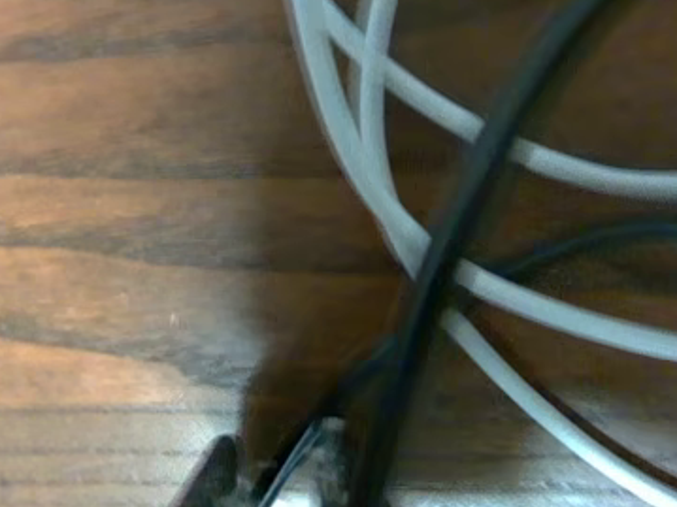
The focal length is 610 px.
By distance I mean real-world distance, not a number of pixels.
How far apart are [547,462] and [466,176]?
4.2 centimetres

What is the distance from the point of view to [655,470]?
8.7 centimetres

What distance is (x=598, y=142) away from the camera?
0.079 meters

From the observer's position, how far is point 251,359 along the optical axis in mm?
95

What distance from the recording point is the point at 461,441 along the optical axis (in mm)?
91

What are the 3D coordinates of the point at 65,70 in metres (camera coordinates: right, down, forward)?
(-0.042, -0.028, 0.091)

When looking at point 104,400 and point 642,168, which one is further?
point 104,400

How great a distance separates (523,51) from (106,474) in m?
0.096

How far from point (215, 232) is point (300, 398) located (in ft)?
0.095

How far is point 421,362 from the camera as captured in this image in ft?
0.295

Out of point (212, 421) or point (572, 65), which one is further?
point (212, 421)

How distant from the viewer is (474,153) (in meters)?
0.082

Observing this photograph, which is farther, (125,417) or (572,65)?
(125,417)

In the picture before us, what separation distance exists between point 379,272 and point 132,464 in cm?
5.7

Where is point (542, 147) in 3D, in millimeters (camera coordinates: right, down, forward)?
(25, -13, 80)

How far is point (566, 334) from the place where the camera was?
85mm

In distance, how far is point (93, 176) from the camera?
0.094 metres

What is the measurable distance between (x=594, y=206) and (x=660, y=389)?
0.026m

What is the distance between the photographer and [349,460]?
8.3 cm

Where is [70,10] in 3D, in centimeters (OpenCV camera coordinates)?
(-4.0, -3.7, 8.9)

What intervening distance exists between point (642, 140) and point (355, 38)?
0.037 metres
